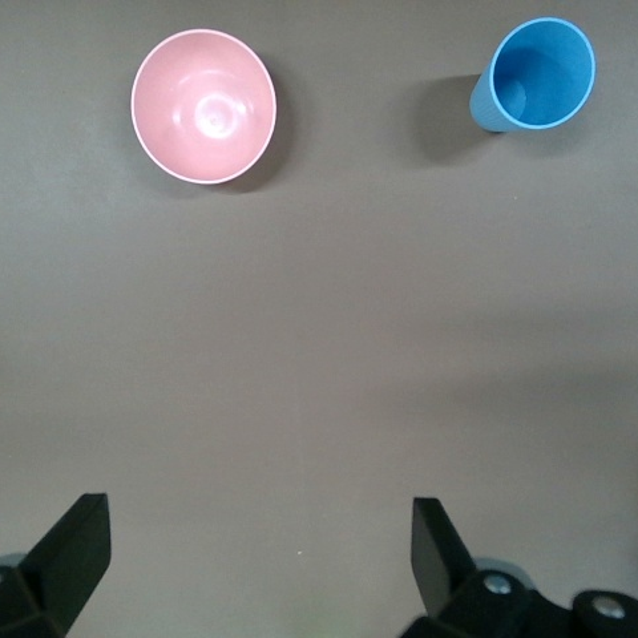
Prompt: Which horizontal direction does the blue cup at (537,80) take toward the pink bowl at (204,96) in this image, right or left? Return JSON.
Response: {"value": "left"}

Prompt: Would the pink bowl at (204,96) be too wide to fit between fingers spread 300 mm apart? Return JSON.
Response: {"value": false}

